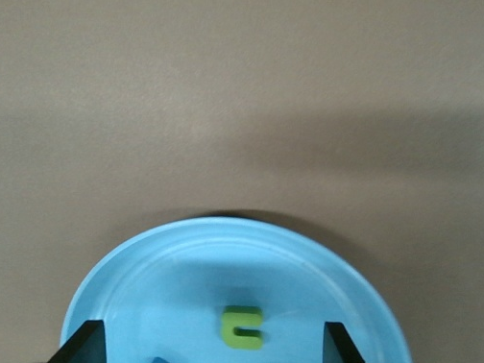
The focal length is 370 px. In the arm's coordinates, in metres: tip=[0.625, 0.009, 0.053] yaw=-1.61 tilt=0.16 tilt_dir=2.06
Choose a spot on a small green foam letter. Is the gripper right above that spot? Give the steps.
Small green foam letter: pixel (237, 318)
Going straight down, the gripper lands at: (232, 293)
Gap right in the image ~ 0.004 m
Gap up in the image ~ -0.012 m
Image right, in the arm's axes = (cos(yaw), sin(yaw)) = (cos(-1.61), sin(-1.61)) = (-0.039, -0.999)
Image up, in the arm's axes = (-sin(yaw), cos(yaw)) = (0.999, -0.039)
Move = gap right * image right + gap up * image up = 0.004 * (-0.039, -0.999) + (-0.012) * (0.999, -0.039) = (-0.012, -0.004) m
Goal = tip + move = (0.625, 0.009) + (-0.012, -0.004) = (0.613, 0.005) m
Length of the move = sqrt((-0.012)**2 + (-0.004)**2) = 0.013 m
Lined up (within 0.02 m)? 0.013 < 0.02, so yes
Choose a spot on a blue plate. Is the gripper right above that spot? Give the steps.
Blue plate: pixel (160, 291)
Going straight down, the gripper lands at: (232, 293)
Gap right in the image ~ -0.043 m
Gap up in the image ~ -0.001 m
Image right, in the arm's axes = (cos(yaw), sin(yaw)) = (cos(-1.61), sin(-1.61)) = (-0.039, -0.999)
Image up, in the arm's axes = (-sin(yaw), cos(yaw)) = (0.999, -0.039)
Move = gap right * image right + gap up * image up = -0.043 * (-0.039, -0.999) + (-0.001) * (0.999, -0.039) = (0.001, 0.043) m
Goal = tip + move = (0.625, 0.009) + (0.001, 0.043) = (0.626, 0.052) m
Length of the move = sqrt(0.001**2 + 0.043**2) = 0.043 m
Lined up (within 0.02 m)? 0.043 >= 0.02, so no
